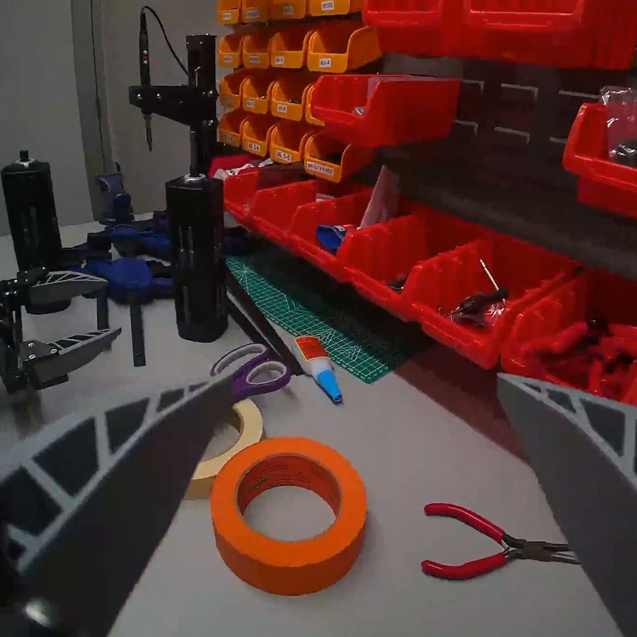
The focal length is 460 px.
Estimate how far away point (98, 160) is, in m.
2.19
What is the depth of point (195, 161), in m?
0.83
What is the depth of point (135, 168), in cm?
206.0
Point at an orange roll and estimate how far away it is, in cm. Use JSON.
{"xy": [289, 543], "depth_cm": 28.8}
